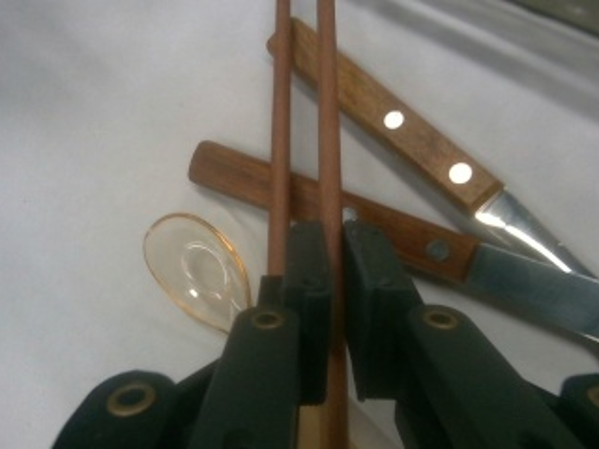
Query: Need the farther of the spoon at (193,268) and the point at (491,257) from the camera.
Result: the spoon at (193,268)
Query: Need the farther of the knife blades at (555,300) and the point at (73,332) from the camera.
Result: the point at (73,332)
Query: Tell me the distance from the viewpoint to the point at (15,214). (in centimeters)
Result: roughly 17.3 centimeters
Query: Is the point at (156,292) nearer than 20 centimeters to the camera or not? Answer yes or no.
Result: yes
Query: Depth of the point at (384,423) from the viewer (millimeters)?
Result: roughly 115 millimeters
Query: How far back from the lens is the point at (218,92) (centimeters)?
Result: roughly 16.2 centimeters
